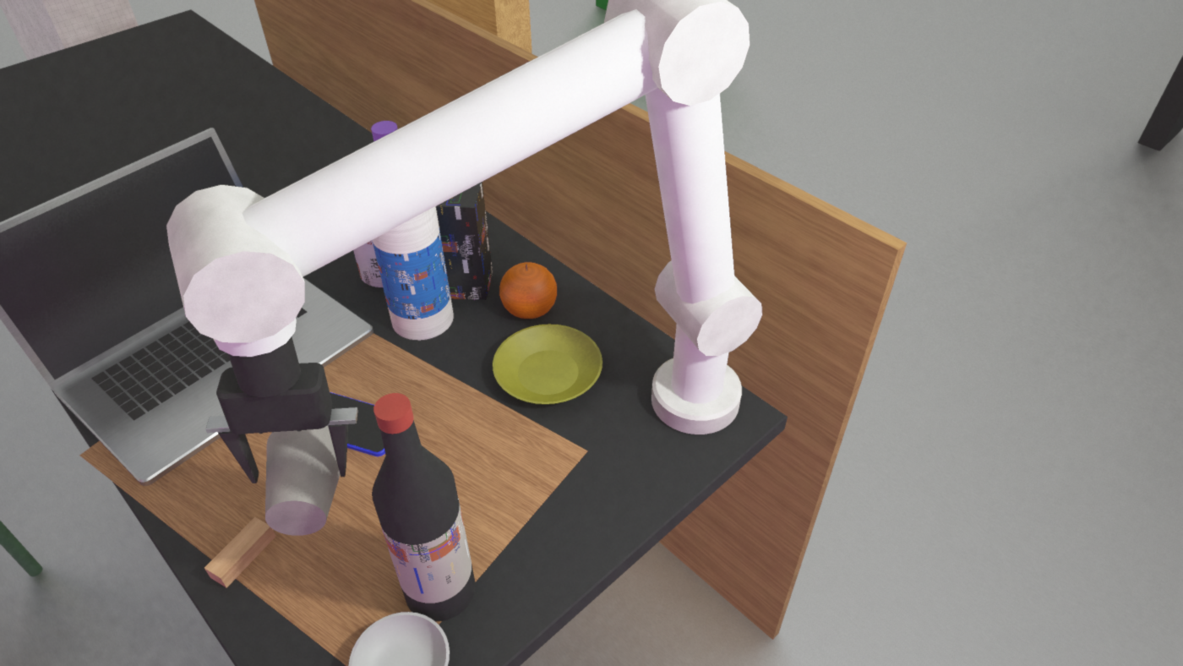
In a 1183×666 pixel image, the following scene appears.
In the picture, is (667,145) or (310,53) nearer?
(667,145)

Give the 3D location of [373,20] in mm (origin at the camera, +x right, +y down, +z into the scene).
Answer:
(-439, -627, 1680)

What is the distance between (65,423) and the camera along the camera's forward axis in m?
2.162

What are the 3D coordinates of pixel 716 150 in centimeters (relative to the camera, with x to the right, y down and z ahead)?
(11.5, -16.9, 77.4)

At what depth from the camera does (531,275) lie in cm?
115.8

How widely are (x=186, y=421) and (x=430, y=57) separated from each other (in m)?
0.853

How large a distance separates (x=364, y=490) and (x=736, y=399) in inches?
18.35

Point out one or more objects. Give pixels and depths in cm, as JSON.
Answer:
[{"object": "cup", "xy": [300, 480], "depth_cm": 80.8}, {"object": "plate", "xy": [547, 363], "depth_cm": 113.5}]

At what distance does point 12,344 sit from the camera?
2368 millimetres

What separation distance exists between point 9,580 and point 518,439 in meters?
1.491

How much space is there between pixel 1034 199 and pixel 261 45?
125.51 inches

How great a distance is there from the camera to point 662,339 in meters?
1.173

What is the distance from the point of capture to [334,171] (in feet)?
2.122

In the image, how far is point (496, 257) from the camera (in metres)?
1.304

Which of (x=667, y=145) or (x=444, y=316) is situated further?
(x=444, y=316)

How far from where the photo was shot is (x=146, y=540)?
1913mm

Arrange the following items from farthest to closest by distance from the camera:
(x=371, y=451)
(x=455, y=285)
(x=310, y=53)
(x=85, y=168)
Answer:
(x=310, y=53) → (x=85, y=168) → (x=455, y=285) → (x=371, y=451)

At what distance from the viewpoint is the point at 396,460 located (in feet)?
2.354
